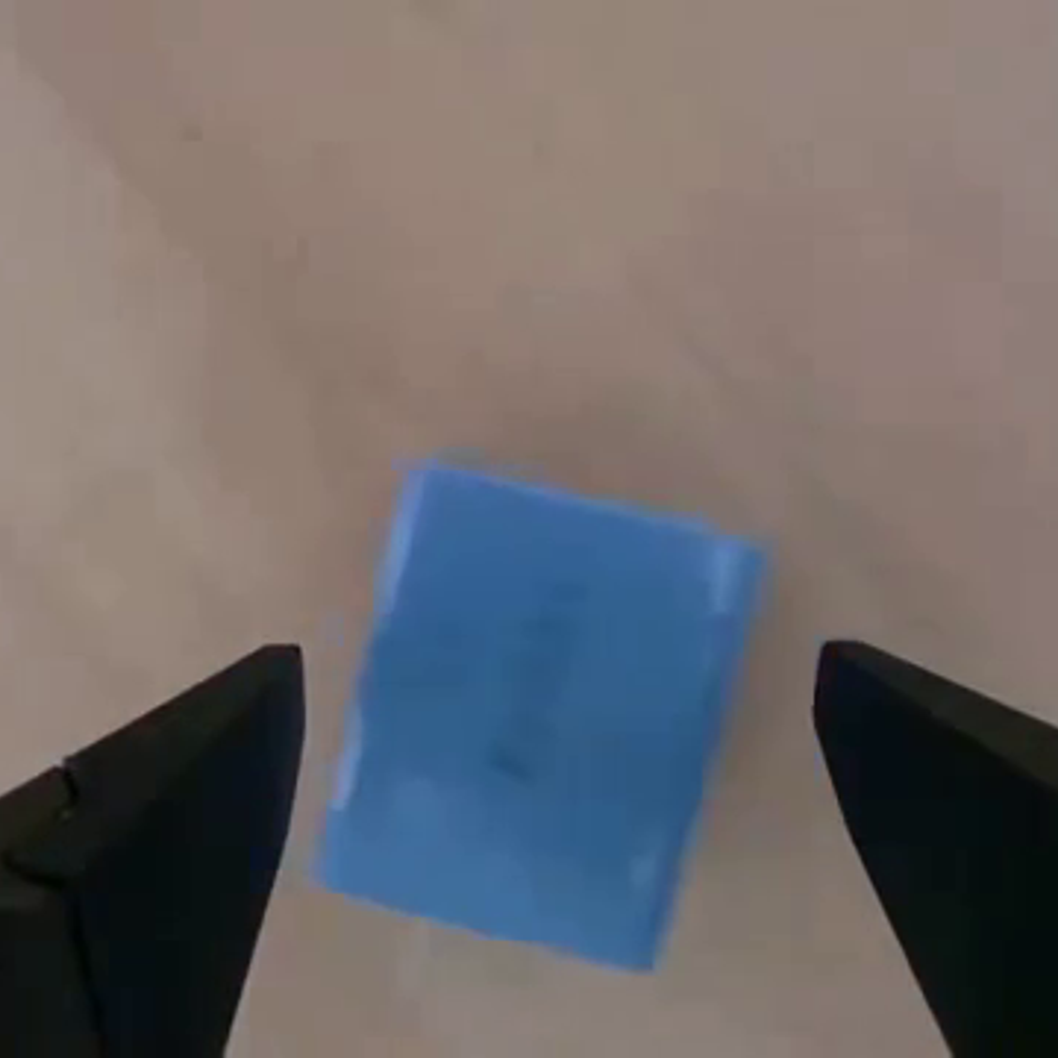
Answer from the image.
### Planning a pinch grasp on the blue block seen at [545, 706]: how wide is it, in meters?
It's about 0.04m across.

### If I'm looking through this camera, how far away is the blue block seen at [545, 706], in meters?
0.11m.

